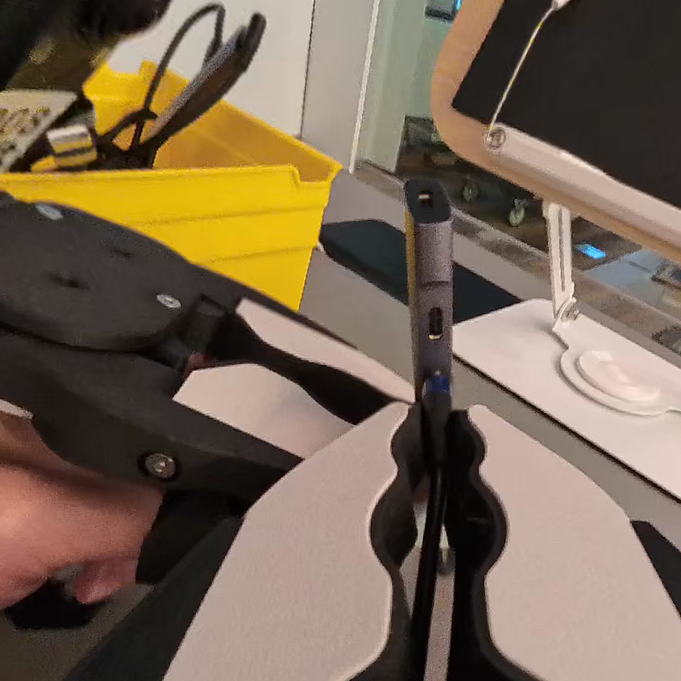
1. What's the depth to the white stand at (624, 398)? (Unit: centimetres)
38.9cm
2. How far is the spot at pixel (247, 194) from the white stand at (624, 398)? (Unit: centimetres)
26.7cm
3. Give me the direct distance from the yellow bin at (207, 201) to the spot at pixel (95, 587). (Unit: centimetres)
21.3cm
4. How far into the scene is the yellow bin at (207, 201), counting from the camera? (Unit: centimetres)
33.9cm
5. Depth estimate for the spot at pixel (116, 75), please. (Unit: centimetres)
49.8cm
